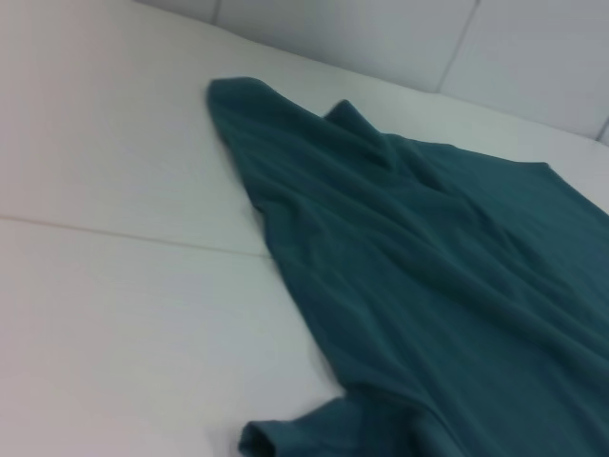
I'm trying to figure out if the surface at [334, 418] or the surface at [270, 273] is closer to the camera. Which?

the surface at [334, 418]

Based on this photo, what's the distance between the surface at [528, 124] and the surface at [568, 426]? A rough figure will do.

about 829 mm

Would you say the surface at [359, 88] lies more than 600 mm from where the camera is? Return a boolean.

true

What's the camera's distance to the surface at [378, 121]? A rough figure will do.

about 732 mm

